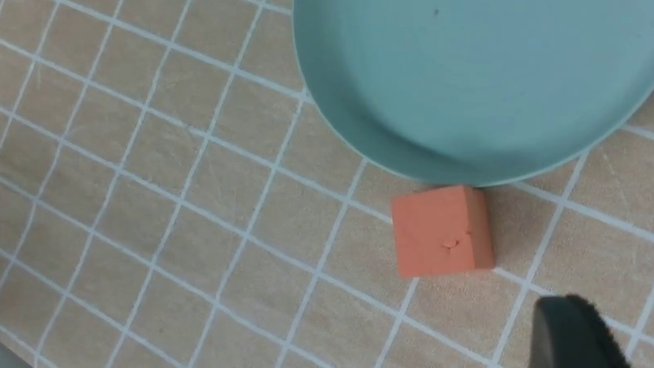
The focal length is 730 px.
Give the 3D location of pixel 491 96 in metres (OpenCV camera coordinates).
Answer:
(0.077, -0.041, 0.343)

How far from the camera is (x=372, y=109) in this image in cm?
36.8

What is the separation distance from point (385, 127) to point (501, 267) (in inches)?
3.49

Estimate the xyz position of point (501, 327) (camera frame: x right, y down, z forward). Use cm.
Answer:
(7.8, 6.4, 32.8)

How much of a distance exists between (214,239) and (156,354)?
0.071 metres

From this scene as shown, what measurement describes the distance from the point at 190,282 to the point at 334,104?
12.8cm

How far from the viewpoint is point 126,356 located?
1.364 feet

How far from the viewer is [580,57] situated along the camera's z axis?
0.327 meters

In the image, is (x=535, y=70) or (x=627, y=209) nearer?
(x=627, y=209)

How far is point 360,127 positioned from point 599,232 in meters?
0.121

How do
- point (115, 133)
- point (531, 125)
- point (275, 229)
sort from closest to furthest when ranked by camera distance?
point (531, 125) → point (275, 229) → point (115, 133)

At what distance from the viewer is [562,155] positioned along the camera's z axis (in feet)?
1.032

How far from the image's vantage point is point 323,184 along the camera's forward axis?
376 millimetres

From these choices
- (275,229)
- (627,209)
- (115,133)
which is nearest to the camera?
(627,209)

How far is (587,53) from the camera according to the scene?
1.067 feet

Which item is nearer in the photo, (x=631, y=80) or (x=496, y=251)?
(x=631, y=80)

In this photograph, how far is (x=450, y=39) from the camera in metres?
0.356

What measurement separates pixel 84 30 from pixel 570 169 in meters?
0.308

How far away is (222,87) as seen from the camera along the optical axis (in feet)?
1.354

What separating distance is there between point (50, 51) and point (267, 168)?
0.182 meters

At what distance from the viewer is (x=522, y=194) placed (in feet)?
1.087

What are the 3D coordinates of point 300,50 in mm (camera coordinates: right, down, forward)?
(-13, -68, 371)
